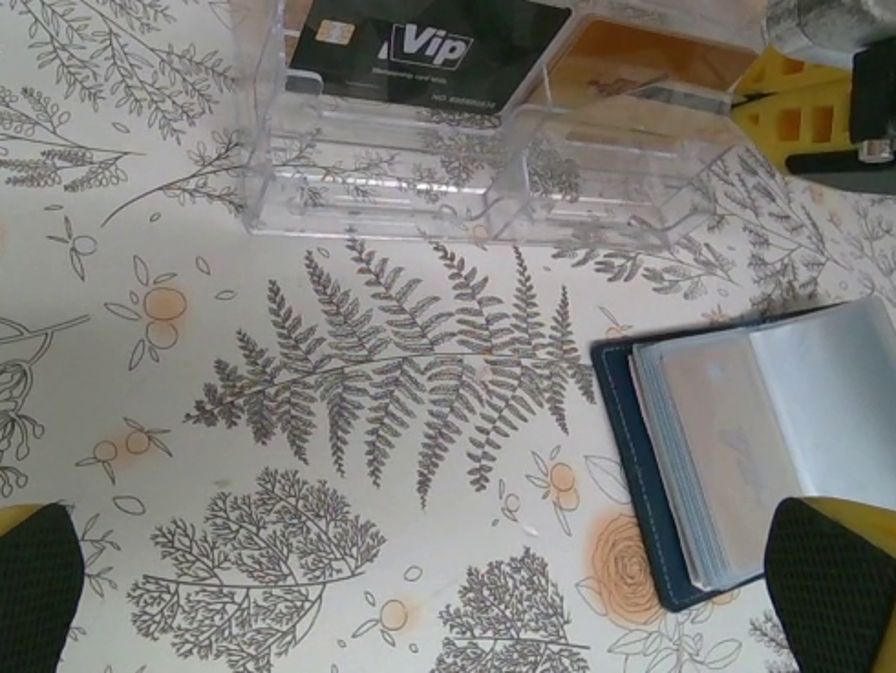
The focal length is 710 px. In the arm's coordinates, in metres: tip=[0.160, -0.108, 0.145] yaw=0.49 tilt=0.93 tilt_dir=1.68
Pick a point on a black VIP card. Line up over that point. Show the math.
Black VIP card: pixel (388, 35)
Where the gripper would land: (213, 552)
Error right in the image ≈ 0.031 m
Error up in the image ≈ 0.154 m
Image right, in the arm's axes = (cos(yaw), sin(yaw)) = (cos(0.49), sin(0.49)) = (0.882, 0.471)
Image up, in the arm's axes = (-sin(yaw), cos(yaw)) = (-0.471, 0.882)
Move = error right × image right + error up × image up = 0.031 × (0.882, 0.471) + 0.154 × (-0.471, 0.882) = (-0.045, 0.150) m
Goal = tip + move = (0.160, -0.108) + (-0.045, 0.150) = (0.115, 0.042) m
Length of the move = √((-0.045)² + 0.150²) = 0.157 m
Lined up before moving (within 0.02 m)? 0.157 ≥ 0.02, so no
